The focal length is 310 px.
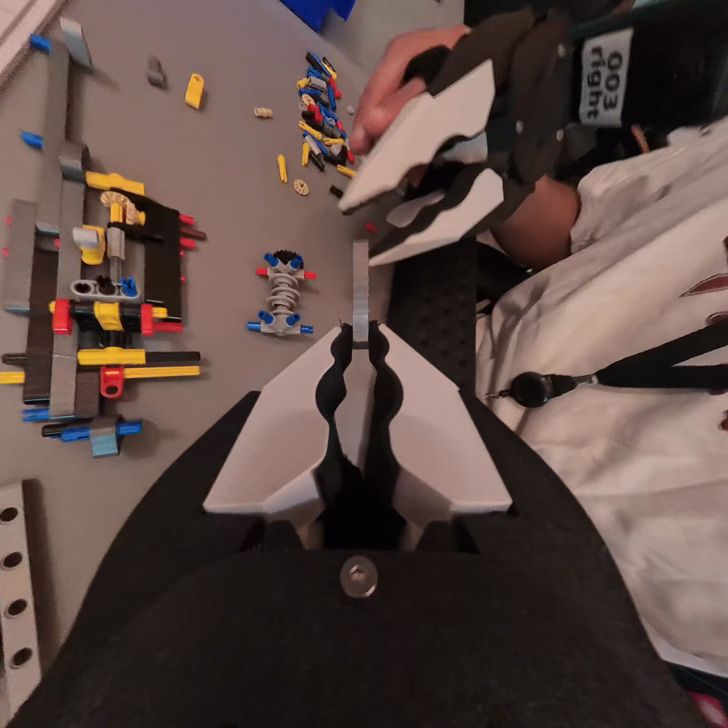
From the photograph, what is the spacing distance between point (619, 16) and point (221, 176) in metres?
0.235

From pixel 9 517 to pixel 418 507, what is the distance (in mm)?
157

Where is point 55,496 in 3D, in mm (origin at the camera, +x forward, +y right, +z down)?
(126, -127, 55)

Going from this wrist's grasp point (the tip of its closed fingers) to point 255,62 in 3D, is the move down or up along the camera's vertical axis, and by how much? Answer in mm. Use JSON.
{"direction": "up", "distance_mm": 236}

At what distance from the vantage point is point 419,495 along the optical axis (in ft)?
0.221

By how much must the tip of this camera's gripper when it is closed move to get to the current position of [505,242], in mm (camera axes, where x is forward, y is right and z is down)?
(224, 174, -136)

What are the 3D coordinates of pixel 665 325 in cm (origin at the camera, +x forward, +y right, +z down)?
(23.6, 23.2, -3.0)

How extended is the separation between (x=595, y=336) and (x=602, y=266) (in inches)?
2.93

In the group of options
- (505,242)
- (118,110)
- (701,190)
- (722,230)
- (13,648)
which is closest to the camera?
(13,648)

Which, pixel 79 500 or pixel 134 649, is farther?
pixel 79 500

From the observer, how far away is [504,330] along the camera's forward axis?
344mm

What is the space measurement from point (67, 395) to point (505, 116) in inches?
10.13

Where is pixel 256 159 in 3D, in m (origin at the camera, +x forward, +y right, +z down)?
(0.229, -0.081, -0.153)

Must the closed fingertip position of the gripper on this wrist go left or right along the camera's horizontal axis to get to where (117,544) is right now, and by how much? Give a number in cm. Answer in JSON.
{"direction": "left", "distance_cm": 4.7}

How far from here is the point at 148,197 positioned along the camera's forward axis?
6.98 inches

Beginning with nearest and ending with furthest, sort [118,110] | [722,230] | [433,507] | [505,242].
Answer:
[433,507]
[118,110]
[722,230]
[505,242]

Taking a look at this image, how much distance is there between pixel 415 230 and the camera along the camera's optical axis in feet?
0.552

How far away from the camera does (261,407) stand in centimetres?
8.9

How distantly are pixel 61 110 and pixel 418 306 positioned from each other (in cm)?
24.1

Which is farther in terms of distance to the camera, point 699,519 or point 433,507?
point 699,519

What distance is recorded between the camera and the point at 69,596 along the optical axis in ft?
0.396

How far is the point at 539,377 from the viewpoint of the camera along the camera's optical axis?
266 mm

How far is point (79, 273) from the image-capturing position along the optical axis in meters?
0.142

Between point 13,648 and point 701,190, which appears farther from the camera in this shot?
point 701,190

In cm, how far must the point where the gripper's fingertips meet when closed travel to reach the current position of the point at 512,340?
21.1

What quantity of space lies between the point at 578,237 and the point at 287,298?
0.354 m

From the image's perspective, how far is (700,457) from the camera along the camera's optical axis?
20.3 cm
